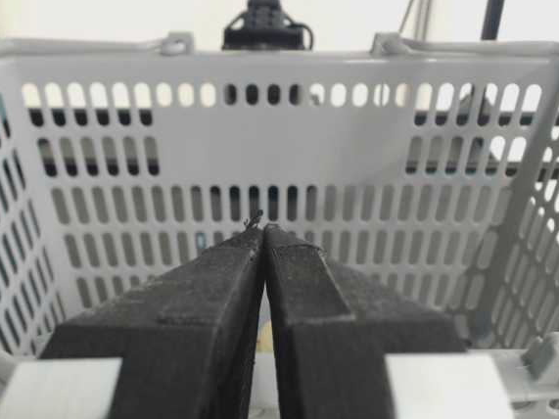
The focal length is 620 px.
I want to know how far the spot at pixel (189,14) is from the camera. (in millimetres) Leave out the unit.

1075

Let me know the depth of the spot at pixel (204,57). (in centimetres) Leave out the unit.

37.7

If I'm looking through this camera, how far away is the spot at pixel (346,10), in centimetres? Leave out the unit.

108.2

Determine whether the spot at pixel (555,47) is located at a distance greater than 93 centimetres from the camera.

No.

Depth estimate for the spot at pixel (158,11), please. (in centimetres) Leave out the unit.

107.2

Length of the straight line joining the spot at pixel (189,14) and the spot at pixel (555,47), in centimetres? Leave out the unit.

79.8

